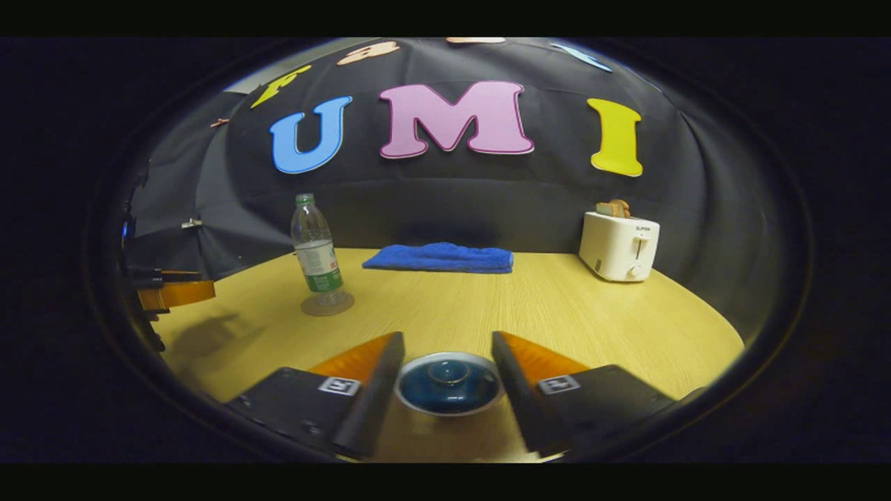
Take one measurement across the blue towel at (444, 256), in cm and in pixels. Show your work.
True size ≈ 36.2 cm
Opposite edges: (376, 254), (513, 259)
Size in the image = √((513 - 376)² + (259 - 254)²) = 137 px
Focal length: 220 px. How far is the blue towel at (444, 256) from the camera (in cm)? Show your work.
Distance from the camera = focal length × true size / size in the image = 220 × 36.2 / 137 = 58.1 cm
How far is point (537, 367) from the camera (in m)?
0.092
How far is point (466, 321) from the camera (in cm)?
31.6
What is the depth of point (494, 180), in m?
0.539
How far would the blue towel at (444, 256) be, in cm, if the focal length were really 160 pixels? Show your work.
Distance from the camera = focal length × true size / size in the image = 160 × 36.2 / 137 = 42.3 cm
